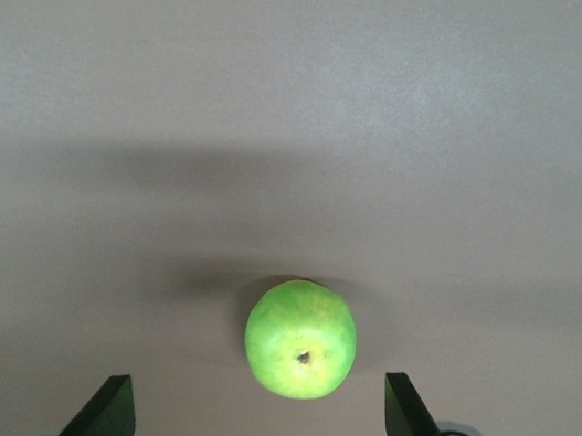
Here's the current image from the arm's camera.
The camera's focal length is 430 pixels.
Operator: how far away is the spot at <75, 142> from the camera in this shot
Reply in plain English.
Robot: Roughly 31.3 cm from the viewpoint.
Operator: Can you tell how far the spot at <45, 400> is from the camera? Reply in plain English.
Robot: Close to 35.9 cm.
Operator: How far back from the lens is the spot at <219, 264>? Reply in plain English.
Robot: About 32.8 cm.
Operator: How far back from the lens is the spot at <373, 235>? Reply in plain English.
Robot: 31.9 cm, roughly.
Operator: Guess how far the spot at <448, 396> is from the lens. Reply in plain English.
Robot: The camera is 34.4 cm from the spot at <448, 396>.
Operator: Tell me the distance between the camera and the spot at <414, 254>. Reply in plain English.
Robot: It's roughly 32.0 cm from the lens.
